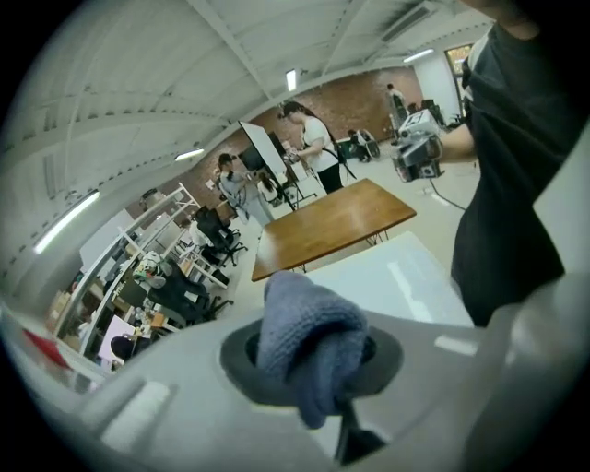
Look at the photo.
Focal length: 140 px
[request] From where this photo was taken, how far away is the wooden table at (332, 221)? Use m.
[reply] About 0.83 m.
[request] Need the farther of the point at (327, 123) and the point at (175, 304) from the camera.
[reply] The point at (327, 123).
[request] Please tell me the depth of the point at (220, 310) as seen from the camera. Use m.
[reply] About 1.68 m.
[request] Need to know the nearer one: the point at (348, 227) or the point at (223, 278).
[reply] The point at (348, 227).
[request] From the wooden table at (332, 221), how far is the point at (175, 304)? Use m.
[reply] About 1.71 m.
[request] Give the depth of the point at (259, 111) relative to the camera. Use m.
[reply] About 3.10 m.
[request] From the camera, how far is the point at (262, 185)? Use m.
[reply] About 3.16 m.
